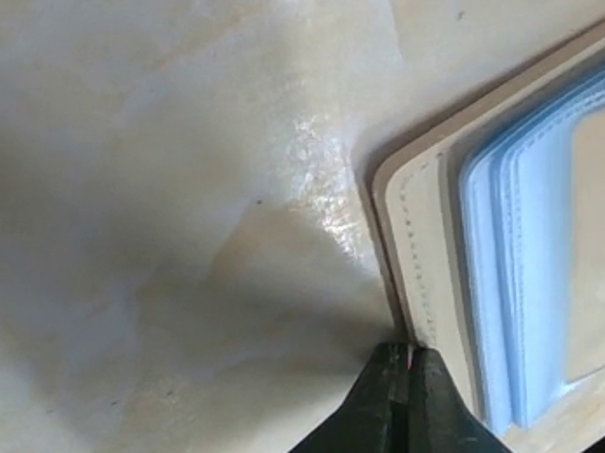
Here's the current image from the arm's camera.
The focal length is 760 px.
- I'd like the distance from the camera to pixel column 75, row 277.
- 9.8 cm
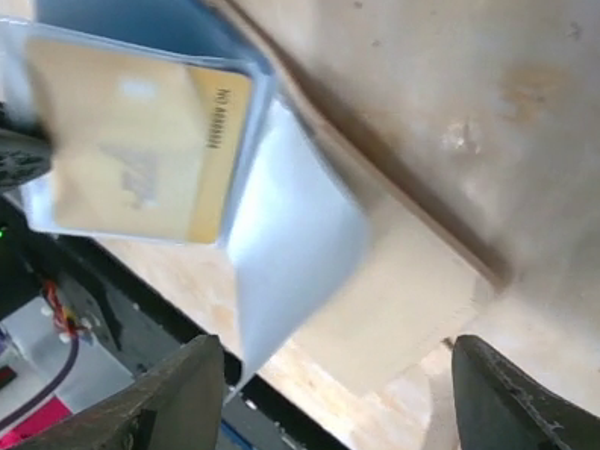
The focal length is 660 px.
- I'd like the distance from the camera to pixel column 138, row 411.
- 9.6 cm
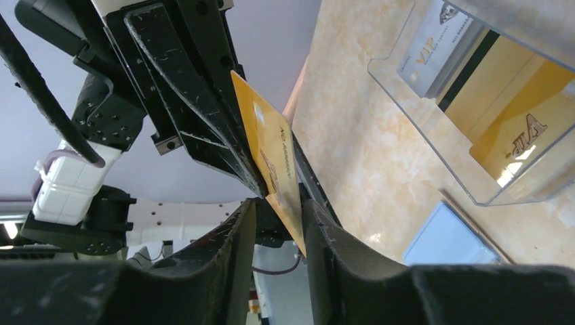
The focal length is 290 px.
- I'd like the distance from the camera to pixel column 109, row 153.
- 30.6 cm
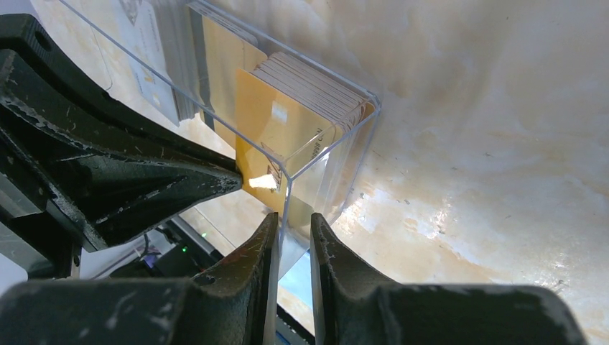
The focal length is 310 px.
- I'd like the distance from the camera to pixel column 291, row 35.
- 15.1 cm
